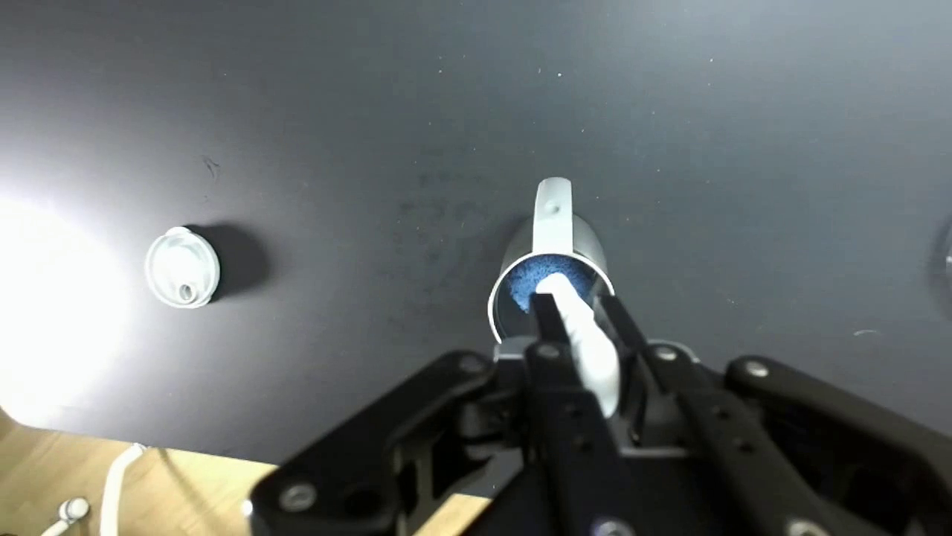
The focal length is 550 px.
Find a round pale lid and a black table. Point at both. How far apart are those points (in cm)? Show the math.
Round pale lid: at (182, 269), depth ~ 62.6 cm
Black table: at (358, 134), depth ~ 58.3 cm
Gap in the image plane ~ 25.5 cm
Depth gap = 62.6 - 58.3 = 4.3 cm
Distance = sqrt(gap in the image plane**2 + depth gap**2) = sqrt(25.5**2 + 4.3**2) = 25.9 cm
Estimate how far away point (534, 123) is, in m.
0.557
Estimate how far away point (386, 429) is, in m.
0.098
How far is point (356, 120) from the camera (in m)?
0.580
